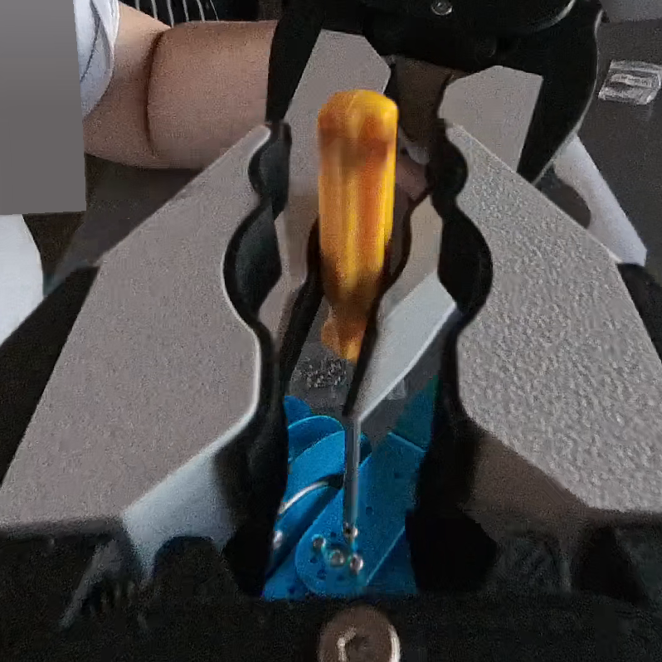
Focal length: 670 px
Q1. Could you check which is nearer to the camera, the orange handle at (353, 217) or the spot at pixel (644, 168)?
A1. the orange handle at (353, 217)

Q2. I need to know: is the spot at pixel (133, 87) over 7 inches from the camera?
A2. yes

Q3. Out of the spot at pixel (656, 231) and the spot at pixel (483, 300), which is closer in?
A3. the spot at pixel (483, 300)

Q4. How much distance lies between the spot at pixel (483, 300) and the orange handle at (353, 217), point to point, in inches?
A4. 2.5 inches

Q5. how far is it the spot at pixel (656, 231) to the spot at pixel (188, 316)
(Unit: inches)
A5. 14.6 inches

